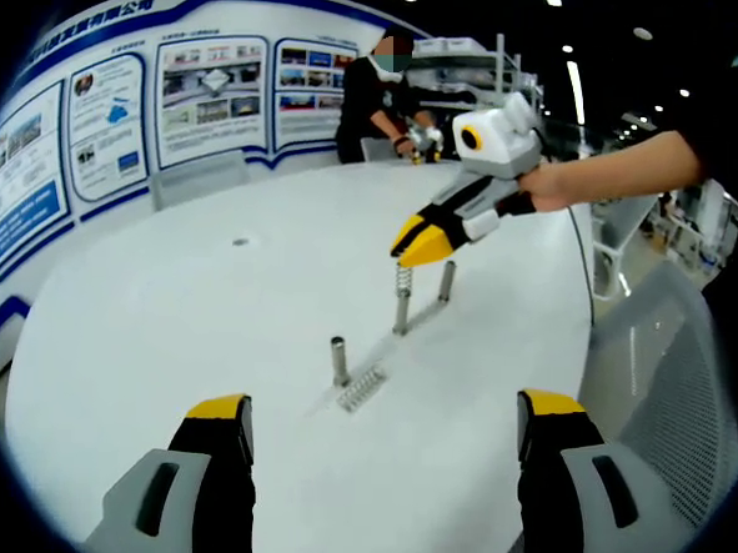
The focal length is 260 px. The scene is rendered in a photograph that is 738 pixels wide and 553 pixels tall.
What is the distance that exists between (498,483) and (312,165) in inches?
105.26

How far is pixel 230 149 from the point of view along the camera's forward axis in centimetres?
175.8

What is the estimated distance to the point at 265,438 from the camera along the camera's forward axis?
7.17 inches

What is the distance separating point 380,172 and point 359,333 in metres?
0.962

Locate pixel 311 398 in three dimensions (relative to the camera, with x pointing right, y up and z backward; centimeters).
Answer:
(-5.3, -11.2, -22.1)

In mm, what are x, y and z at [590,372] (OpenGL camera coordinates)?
(282, -126, -235)

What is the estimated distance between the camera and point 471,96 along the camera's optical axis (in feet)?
6.056

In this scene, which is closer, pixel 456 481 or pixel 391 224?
pixel 456 481

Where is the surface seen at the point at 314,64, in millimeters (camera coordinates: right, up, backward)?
(-537, 1968, -1843)

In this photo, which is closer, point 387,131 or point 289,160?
point 387,131

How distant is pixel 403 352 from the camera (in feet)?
0.894

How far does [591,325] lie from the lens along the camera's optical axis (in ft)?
0.950

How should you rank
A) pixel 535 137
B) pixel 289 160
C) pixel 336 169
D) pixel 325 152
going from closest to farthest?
pixel 535 137
pixel 336 169
pixel 289 160
pixel 325 152

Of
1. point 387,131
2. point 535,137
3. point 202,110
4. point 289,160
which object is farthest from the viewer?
point 289,160

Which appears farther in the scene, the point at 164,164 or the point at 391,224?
the point at 164,164

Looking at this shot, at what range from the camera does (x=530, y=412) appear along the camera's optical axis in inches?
3.00

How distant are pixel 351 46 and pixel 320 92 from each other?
686 millimetres

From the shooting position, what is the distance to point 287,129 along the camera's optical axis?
2037 mm

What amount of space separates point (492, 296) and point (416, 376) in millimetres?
187

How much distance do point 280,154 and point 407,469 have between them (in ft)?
8.063

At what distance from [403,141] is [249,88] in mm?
1443

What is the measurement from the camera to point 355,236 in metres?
0.515

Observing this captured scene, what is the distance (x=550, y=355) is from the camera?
0.255 m
